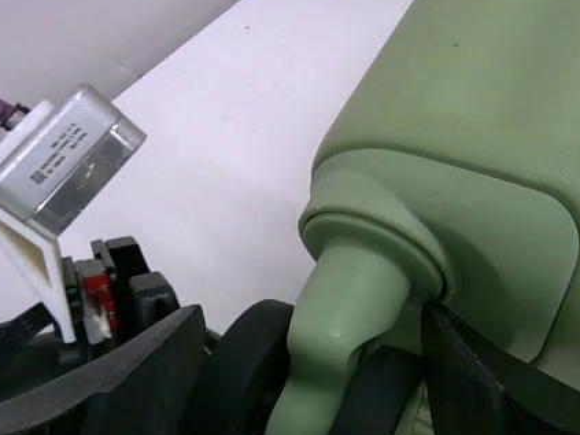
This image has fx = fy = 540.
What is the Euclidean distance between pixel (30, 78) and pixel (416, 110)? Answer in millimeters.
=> roughly 486 millimeters
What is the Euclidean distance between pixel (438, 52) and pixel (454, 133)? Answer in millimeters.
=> roughly 29 millimeters
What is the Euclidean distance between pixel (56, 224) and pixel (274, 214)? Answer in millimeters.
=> roughly 259 millimeters
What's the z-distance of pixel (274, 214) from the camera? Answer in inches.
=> 16.4 inches from the camera.
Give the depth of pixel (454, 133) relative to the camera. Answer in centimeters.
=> That's 12.6 centimeters.
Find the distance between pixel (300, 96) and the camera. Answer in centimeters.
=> 50.2 centimeters from the camera.
